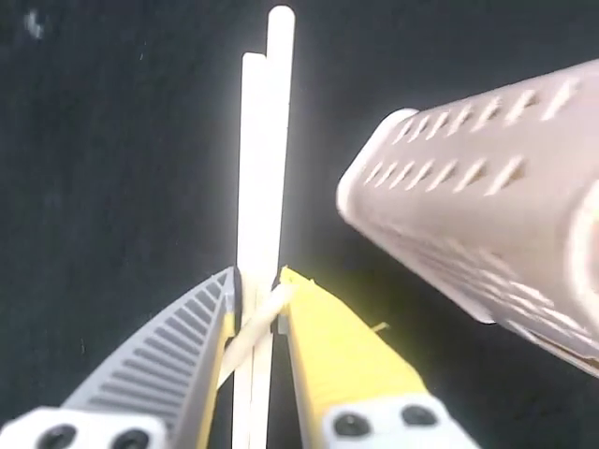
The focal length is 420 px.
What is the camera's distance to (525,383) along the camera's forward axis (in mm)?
283

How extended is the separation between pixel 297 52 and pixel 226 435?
0.706ft

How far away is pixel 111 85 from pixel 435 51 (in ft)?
0.573

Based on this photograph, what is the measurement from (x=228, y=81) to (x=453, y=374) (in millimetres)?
222

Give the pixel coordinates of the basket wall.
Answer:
[486, 215]

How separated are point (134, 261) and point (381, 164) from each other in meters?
0.138

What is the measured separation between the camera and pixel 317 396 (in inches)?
3.25

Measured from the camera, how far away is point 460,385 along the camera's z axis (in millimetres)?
273

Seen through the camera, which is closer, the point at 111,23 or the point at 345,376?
the point at 345,376

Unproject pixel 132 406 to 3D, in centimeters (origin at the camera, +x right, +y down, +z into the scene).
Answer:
(-2.9, 3.5, 7.9)

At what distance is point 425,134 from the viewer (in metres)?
0.190

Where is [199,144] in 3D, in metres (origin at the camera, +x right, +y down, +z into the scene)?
(-0.046, -0.039, 0.222)

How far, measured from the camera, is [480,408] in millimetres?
278

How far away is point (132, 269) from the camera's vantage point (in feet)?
0.732

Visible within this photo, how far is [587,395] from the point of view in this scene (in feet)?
0.971

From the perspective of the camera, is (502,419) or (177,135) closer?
(177,135)

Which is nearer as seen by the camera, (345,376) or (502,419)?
(345,376)

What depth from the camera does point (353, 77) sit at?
0.233 meters
